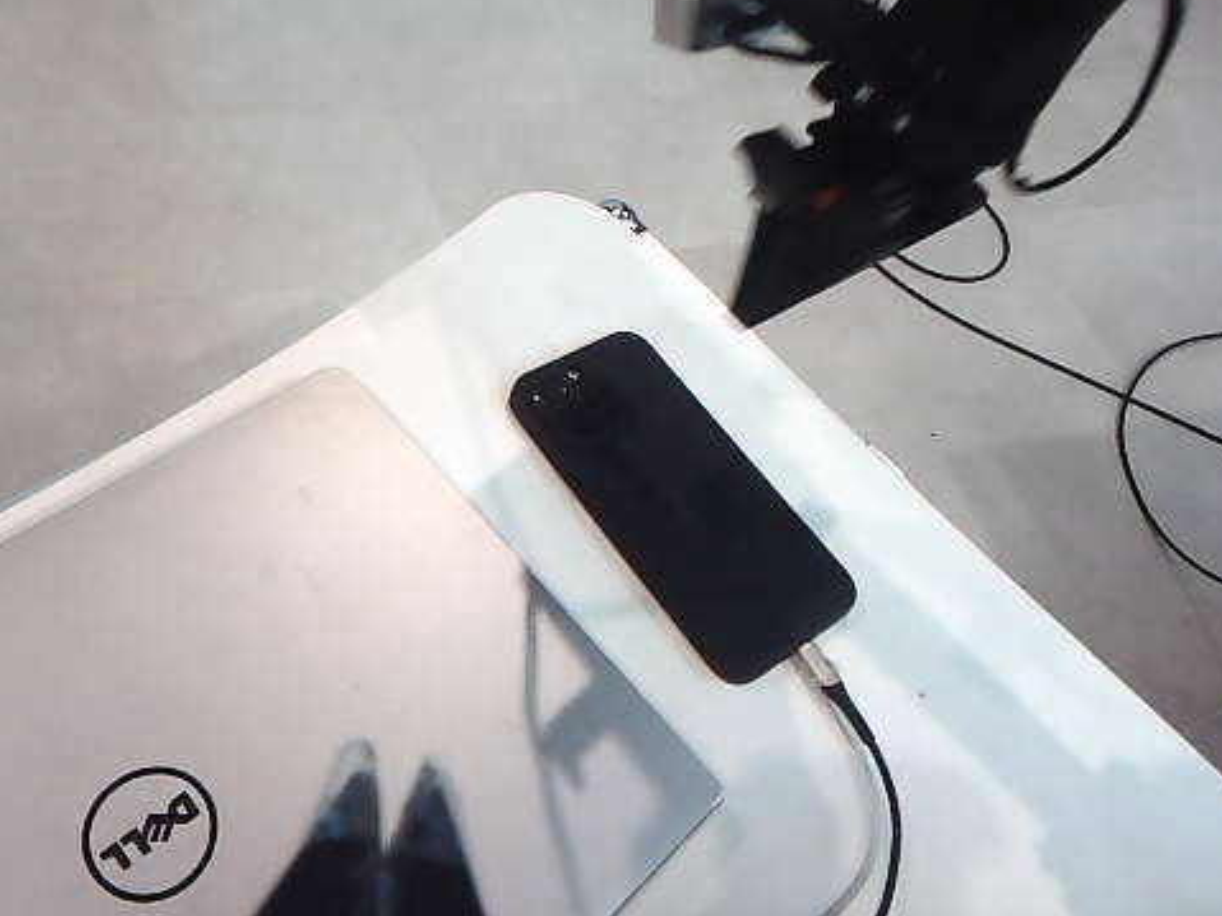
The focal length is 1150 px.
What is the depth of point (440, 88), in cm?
170.1
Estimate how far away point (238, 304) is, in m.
1.369
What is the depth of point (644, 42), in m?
1.891
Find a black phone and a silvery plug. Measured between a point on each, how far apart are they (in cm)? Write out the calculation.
Black phone: pixel (687, 501), depth: about 49.6 cm
Silvery plug: pixel (830, 664), depth: about 47.2 cm
Difference across the image: about 8.3 cm
Depth difference = 49.6 - 47.2 = 2.4 cm
Straight-line distance = sqrt(difference across the image^2 + depth difference^2) = sqrt(8.3^2 + 2.4^2) = 8.6 cm
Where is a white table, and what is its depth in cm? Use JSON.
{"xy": [1095, 753], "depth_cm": 48.1}
